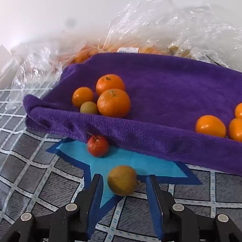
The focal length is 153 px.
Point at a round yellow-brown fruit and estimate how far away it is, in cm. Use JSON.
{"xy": [122, 180], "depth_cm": 12.3}
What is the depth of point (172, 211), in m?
0.073
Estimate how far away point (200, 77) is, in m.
0.250
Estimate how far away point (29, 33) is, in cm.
40.1
